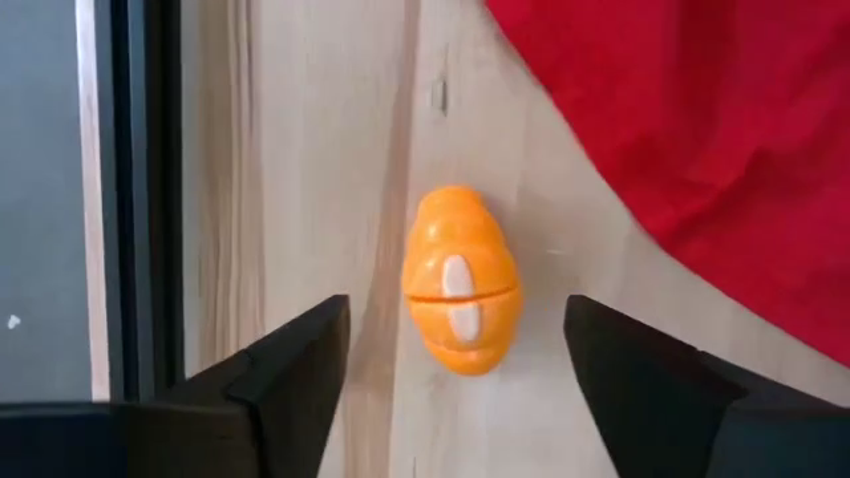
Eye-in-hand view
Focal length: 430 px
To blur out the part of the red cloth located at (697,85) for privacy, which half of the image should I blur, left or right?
right
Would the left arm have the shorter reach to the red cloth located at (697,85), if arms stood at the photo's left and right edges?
no
